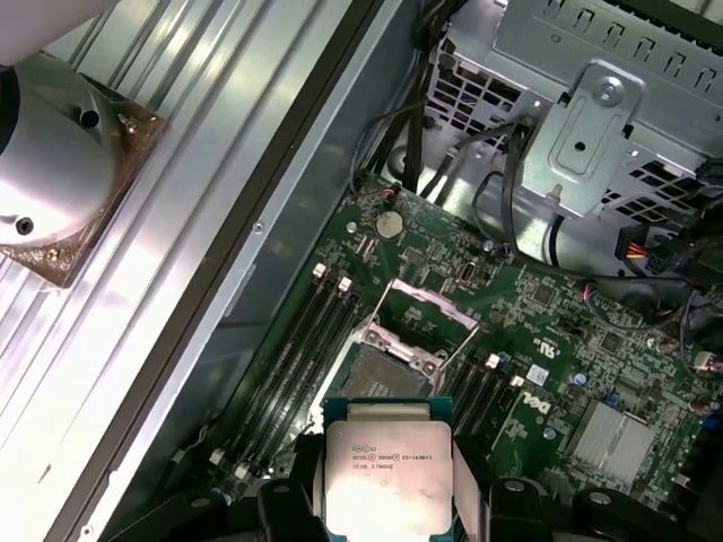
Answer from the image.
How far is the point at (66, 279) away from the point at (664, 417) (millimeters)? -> 462 millimeters
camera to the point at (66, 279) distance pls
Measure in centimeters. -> 35.2 centimeters
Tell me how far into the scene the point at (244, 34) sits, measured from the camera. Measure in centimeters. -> 37.3 centimeters
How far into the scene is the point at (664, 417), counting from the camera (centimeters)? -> 31.3 centimeters
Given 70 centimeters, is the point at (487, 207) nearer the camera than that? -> yes
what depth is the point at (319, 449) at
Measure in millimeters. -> 136 millimeters
